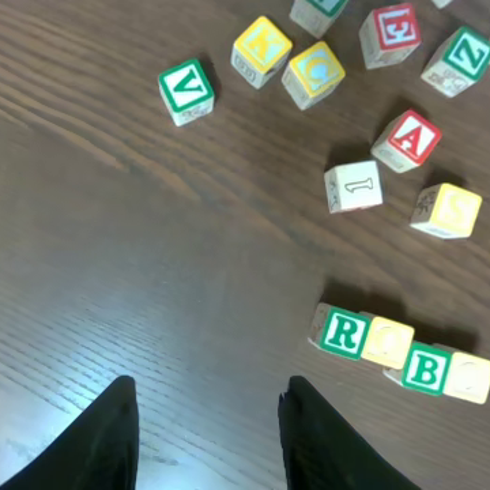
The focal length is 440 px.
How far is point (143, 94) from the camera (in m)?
0.330
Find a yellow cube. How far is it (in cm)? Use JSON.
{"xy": [470, 372], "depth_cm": 29.8}
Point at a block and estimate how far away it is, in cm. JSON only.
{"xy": [262, 46], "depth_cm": 30.1}
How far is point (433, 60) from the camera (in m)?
0.320
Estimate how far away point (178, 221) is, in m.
0.328
